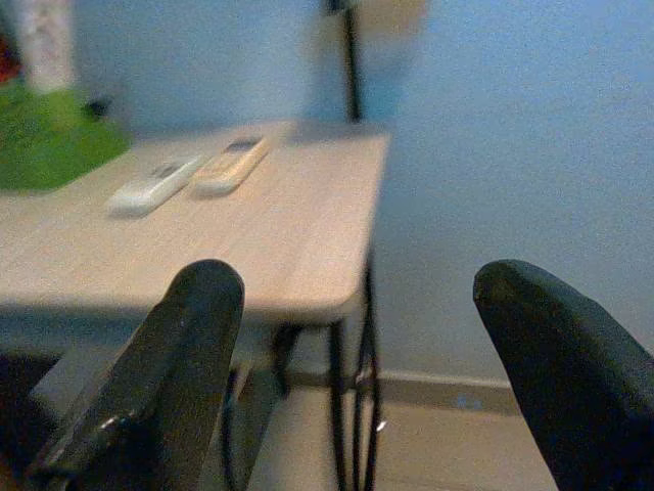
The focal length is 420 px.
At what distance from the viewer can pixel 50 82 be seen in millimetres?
518

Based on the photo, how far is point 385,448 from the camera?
2.995ft

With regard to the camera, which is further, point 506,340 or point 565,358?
point 506,340

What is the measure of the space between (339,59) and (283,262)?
40.8 centimetres

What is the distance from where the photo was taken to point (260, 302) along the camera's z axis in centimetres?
27.7

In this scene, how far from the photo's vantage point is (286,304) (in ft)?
0.893

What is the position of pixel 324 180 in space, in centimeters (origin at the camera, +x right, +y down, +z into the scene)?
(-0.8, -7.0, 44.7)

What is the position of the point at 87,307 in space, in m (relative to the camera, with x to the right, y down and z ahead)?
(-0.175, 0.044, 0.294)

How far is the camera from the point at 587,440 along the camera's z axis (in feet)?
0.215

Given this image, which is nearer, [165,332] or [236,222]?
[165,332]

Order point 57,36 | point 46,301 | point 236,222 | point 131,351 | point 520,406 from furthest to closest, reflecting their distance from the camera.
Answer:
1. point 57,36
2. point 236,222
3. point 46,301
4. point 520,406
5. point 131,351

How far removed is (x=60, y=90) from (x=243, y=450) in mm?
723

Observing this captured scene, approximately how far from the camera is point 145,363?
2.43 inches

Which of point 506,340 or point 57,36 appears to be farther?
point 57,36

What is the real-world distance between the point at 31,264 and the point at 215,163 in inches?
8.23

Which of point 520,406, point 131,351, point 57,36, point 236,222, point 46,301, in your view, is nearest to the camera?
point 131,351

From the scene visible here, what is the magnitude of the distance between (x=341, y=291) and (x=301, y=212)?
12.9cm

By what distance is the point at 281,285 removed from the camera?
0.949 feet

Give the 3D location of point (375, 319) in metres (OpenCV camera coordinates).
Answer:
(0.091, 0.156, 0.879)

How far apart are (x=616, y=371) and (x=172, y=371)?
0.218 ft

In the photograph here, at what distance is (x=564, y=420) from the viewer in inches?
2.78

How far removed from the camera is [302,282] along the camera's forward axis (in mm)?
290
